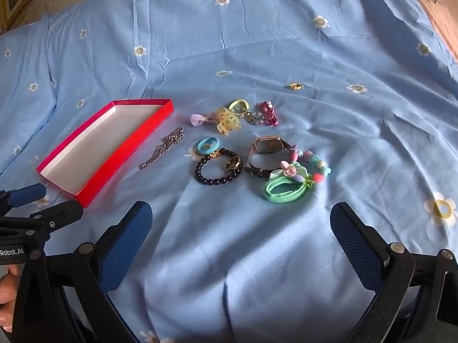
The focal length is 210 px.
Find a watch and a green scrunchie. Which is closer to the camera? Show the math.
Watch: pixel (265, 145), depth ≈ 27.4 cm
Green scrunchie: pixel (286, 196), depth ≈ 19.8 cm
Compare the depths: 19.8 < 27.4
Closer: green scrunchie
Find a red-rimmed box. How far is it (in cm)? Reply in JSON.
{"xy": [85, 160], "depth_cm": 33.9}
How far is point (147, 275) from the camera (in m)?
0.15
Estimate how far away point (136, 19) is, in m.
0.60
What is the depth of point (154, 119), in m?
0.39
